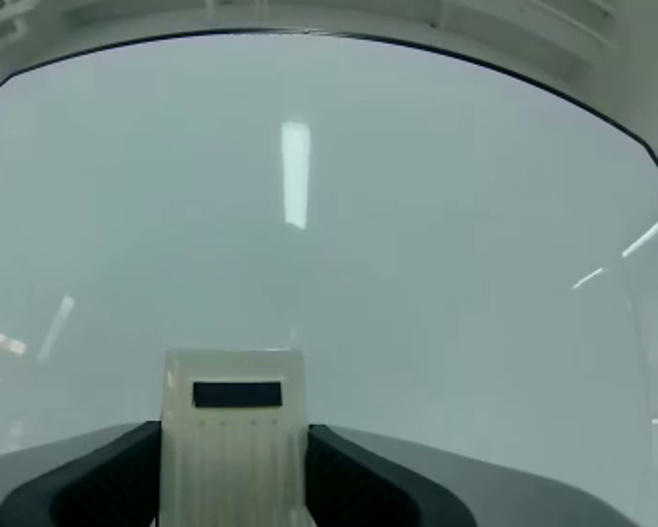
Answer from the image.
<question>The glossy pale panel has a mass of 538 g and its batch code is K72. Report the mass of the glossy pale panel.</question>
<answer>538 g</answer>
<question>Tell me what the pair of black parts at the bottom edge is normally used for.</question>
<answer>Gripping and holding objects</answer>
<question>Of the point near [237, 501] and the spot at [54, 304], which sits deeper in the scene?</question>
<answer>The spot at [54, 304]</answer>
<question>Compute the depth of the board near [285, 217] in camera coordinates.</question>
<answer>16.8 cm</answer>
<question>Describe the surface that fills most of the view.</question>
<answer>It is a smooth, glossy, pale grey-white surface with light reflections on it.</answer>
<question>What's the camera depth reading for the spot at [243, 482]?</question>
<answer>7.7 cm</answer>
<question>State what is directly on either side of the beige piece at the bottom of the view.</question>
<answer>The beige piece is between two black gripper parts.</answer>
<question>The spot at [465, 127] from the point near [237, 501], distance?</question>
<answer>30.2 cm</answer>
